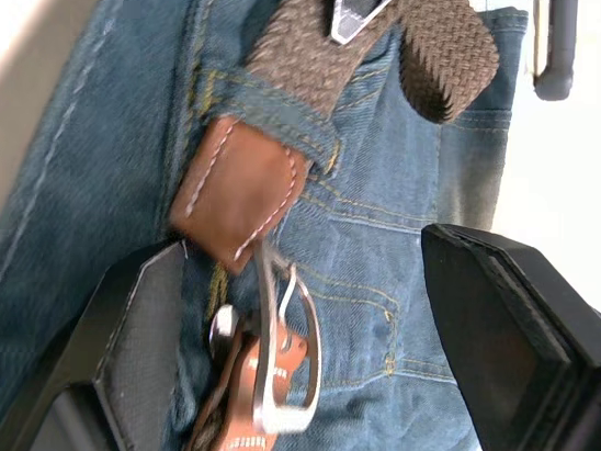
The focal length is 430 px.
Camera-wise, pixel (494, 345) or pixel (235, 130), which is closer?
pixel (494, 345)
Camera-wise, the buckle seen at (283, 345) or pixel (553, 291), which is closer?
pixel (553, 291)
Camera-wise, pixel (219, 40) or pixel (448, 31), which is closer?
pixel (219, 40)
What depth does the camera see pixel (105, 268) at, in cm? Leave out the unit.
8.6
